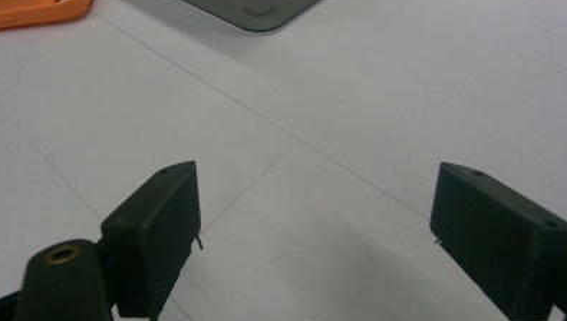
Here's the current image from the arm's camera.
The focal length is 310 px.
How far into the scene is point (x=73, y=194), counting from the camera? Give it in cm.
The depth is 15.3cm.
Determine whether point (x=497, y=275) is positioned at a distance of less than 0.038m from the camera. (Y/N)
N.
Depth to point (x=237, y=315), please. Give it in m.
About 0.118m.
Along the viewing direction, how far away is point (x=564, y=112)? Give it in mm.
167mm.
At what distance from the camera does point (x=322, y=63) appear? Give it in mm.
Estimated at 199mm.
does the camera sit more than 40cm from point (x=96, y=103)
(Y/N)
N.
